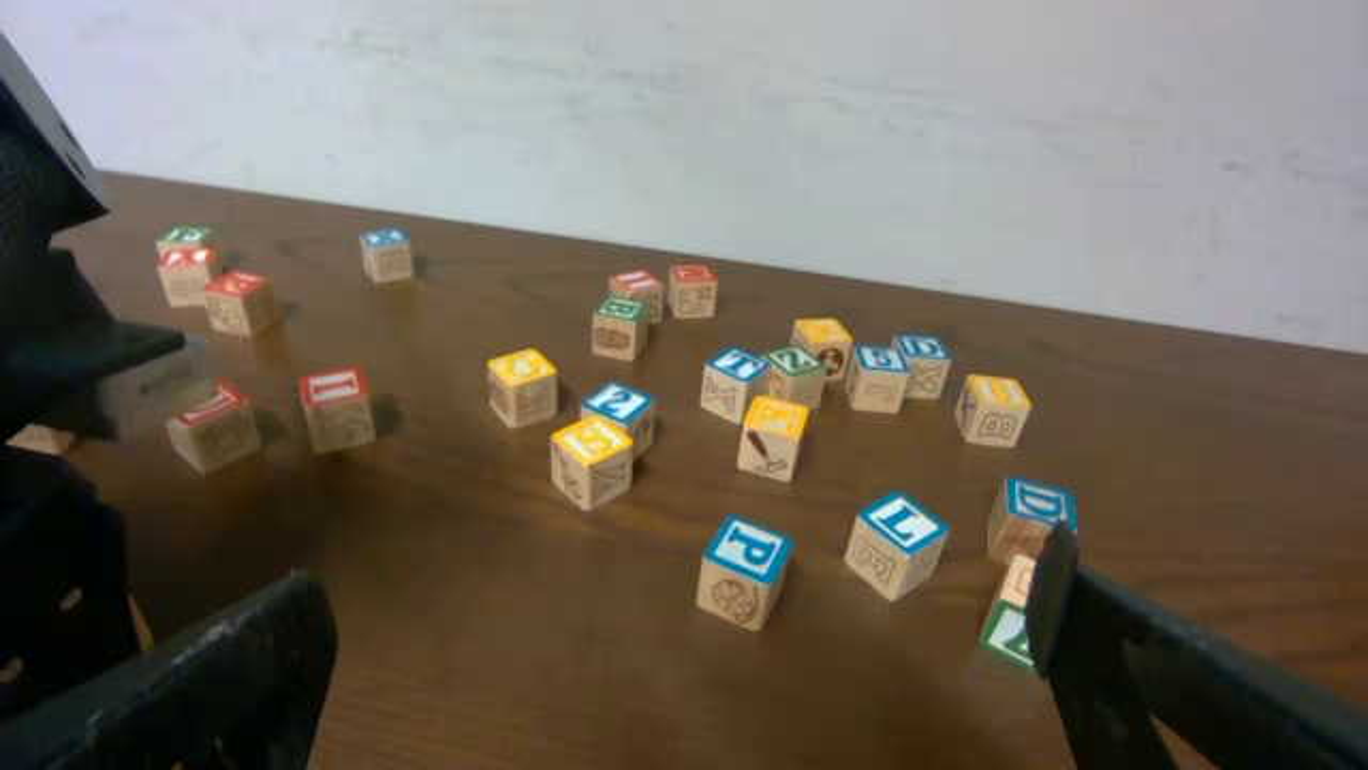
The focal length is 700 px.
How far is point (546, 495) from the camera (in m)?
0.35
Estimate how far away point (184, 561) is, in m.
0.30
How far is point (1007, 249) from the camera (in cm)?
57.5
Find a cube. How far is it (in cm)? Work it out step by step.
Pixel: (742, 570)
Opposite edges: (723, 619), (761, 526)
Size in the image = √((761 - 723)² + (619 - 526)²) = 100 px
True size ≈ 4.2 cm
Distance = focal length × true size / size in the image = 700 × 4.2 / 100 = 29.4 cm
